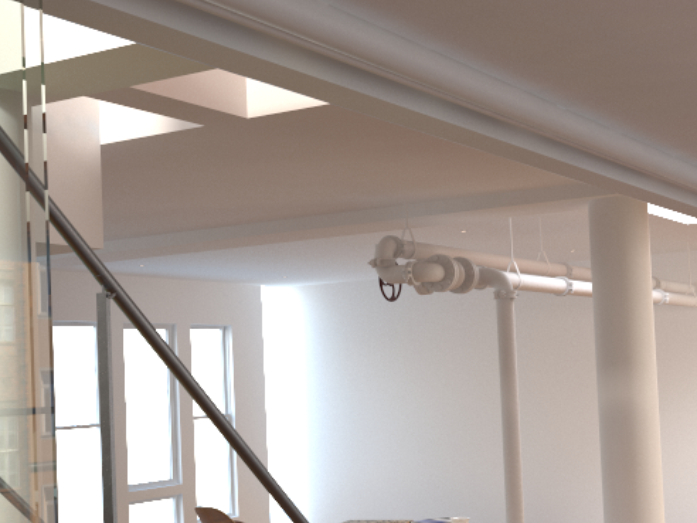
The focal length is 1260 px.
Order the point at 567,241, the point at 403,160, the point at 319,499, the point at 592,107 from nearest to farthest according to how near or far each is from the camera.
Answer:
the point at 592,107
the point at 403,160
the point at 567,241
the point at 319,499

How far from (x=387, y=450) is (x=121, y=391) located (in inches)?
131

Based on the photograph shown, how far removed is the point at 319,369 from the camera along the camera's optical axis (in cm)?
1460

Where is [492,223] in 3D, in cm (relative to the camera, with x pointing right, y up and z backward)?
(107, 28, -943)

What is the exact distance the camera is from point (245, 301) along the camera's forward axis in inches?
562

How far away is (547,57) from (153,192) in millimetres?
4188

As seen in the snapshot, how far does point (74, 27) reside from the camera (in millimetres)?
3398

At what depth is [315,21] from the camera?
7.10ft

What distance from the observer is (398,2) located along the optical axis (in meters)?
2.26

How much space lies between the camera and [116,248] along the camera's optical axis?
8696mm

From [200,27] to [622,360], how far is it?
5.15 meters

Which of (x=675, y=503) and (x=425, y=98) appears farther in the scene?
(x=675, y=503)

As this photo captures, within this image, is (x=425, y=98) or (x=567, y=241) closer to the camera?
(x=425, y=98)

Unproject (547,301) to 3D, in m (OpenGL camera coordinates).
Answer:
(2.08, -0.42, -13.20)

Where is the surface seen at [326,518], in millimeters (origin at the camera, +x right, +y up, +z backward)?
(-255, -2970, -14429)

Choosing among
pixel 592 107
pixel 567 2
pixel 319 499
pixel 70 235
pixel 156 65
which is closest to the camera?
pixel 70 235

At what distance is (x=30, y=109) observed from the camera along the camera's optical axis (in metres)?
1.70

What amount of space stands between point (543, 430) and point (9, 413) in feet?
39.0

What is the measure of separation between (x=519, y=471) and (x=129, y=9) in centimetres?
566

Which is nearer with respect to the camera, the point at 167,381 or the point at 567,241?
the point at 567,241

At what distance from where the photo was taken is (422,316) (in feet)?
45.8

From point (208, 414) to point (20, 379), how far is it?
0.75 m

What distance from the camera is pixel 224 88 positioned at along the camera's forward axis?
4.78 meters
